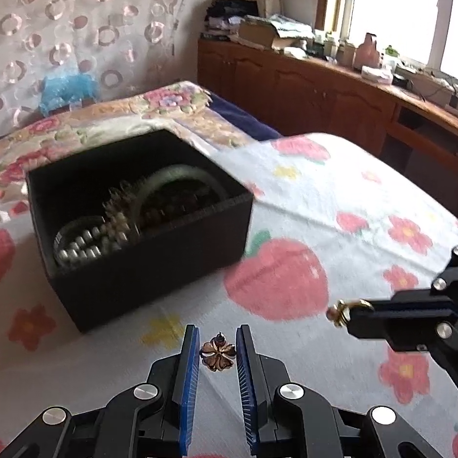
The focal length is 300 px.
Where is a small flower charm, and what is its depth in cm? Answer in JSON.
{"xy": [218, 357], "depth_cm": 12.4}
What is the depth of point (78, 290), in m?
0.142
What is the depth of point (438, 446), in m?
0.121
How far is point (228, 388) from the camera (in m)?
0.152
